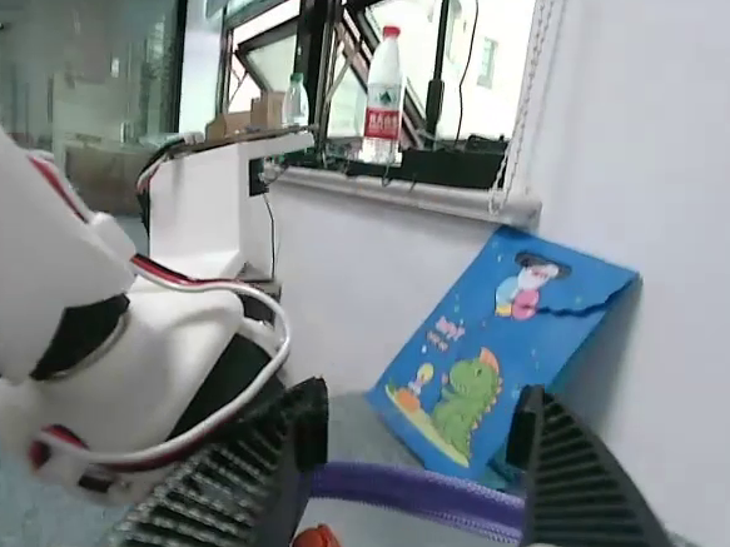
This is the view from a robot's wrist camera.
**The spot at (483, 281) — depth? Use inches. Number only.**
25.0

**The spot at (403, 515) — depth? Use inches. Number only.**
18.8

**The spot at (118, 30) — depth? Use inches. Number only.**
91.5

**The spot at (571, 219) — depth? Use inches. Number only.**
23.2

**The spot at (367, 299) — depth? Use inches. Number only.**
37.6

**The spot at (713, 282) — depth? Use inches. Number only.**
18.3

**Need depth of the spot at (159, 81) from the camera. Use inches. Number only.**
94.5

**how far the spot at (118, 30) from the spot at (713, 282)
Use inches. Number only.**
97.1

